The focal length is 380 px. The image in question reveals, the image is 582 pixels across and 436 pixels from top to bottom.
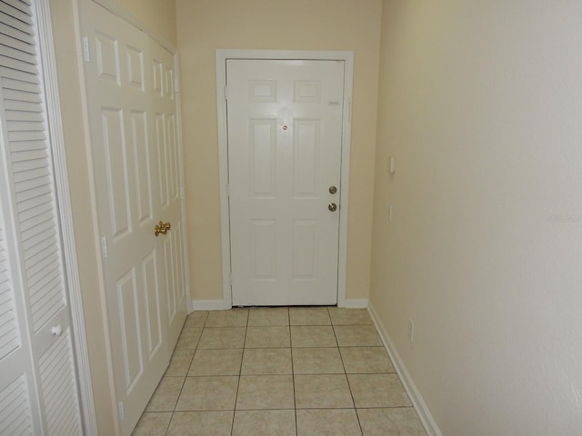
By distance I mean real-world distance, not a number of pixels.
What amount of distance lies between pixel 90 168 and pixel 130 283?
0.64 metres

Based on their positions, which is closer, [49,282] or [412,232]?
[49,282]

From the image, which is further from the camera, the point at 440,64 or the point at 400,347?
the point at 400,347

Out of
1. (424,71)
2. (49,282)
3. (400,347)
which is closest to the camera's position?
(49,282)

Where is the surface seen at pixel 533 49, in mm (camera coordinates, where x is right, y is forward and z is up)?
(708, 1121, 493)

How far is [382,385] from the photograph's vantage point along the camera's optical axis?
229 cm

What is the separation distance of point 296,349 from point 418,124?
168 cm

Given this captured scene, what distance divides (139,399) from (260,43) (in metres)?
2.48

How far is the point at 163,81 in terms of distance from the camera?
96.2 inches

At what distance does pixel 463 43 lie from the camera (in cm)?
156

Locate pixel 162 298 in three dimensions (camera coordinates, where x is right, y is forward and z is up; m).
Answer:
(-0.79, 2.36, -0.49)

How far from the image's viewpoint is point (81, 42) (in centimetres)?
144

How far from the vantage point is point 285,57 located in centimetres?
289

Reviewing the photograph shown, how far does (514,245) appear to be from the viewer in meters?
1.21

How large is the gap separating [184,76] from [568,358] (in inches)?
111

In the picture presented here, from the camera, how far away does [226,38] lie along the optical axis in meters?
2.85

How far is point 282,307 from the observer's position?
3318 millimetres

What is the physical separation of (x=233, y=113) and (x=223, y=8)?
75 cm

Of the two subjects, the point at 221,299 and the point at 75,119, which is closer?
the point at 75,119

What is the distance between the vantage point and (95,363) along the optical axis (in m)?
1.57

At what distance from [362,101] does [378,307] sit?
160 centimetres

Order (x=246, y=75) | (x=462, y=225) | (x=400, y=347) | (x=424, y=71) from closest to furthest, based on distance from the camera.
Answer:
(x=462, y=225), (x=424, y=71), (x=400, y=347), (x=246, y=75)

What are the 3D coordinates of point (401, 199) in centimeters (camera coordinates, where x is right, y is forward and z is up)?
(69, 239, 12)
